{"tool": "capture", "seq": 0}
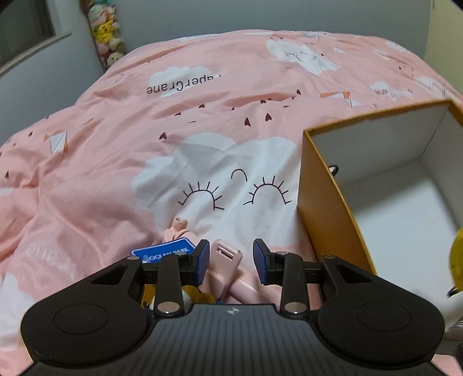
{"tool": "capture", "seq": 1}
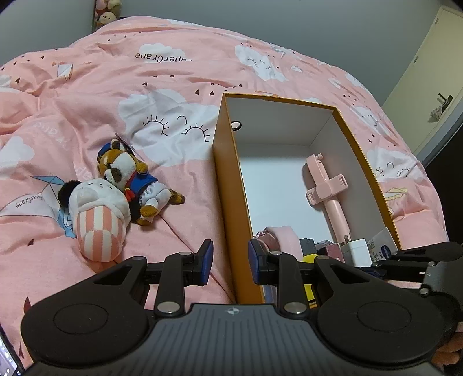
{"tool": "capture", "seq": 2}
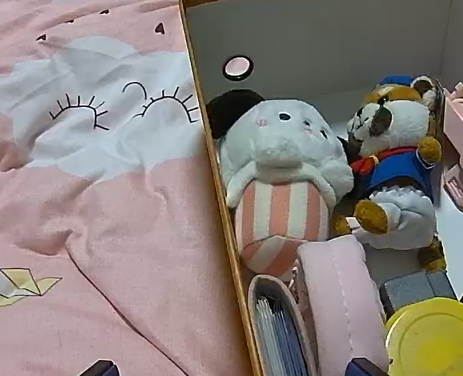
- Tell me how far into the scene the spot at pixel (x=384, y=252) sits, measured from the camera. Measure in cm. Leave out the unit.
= 29.3
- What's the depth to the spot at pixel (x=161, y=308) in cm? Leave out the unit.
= 28.3
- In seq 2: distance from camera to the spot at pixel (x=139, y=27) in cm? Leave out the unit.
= 47.0
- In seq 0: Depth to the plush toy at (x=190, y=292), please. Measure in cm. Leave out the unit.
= 15.0
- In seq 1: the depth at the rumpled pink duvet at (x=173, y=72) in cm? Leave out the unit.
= 47.4
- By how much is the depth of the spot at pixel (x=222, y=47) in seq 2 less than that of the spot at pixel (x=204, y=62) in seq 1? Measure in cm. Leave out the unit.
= 20.1
